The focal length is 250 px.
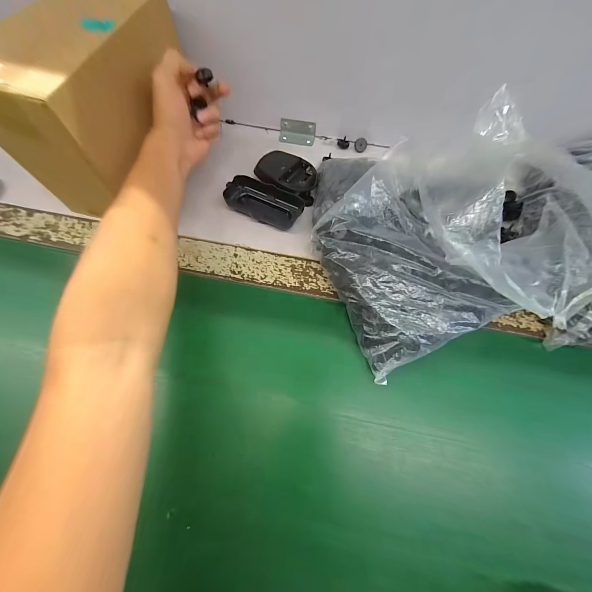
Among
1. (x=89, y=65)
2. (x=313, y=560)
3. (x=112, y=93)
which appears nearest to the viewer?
(x=89, y=65)

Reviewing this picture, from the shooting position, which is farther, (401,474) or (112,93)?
(401,474)

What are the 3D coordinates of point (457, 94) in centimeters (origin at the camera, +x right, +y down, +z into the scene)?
(29.1, -36.5, 46.0)

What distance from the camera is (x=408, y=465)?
30.7 centimetres

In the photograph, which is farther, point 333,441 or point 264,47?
point 264,47

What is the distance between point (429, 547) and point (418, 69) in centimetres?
73.0

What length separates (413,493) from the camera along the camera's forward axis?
29.5cm

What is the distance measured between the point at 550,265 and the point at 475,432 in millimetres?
409

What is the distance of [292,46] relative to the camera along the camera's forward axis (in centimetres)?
50.5

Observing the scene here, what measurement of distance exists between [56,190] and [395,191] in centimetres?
42.7

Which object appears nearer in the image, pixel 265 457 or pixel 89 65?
pixel 89 65

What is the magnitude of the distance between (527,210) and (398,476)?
1.283 feet

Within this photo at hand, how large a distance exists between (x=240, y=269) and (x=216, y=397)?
0.174 metres

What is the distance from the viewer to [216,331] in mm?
345

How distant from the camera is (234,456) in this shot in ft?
1.088

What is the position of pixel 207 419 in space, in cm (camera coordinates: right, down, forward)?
(-11.3, 15.8, 32.7)

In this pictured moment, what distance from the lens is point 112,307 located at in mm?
195

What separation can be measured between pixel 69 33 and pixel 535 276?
58.5 cm

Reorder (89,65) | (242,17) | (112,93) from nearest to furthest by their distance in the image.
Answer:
(89,65) < (112,93) < (242,17)

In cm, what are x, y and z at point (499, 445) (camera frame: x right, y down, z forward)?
(39.2, 28.9, 49.1)

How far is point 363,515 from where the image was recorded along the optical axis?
0.310 m

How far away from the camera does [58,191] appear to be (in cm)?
32.1

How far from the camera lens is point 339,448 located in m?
0.350
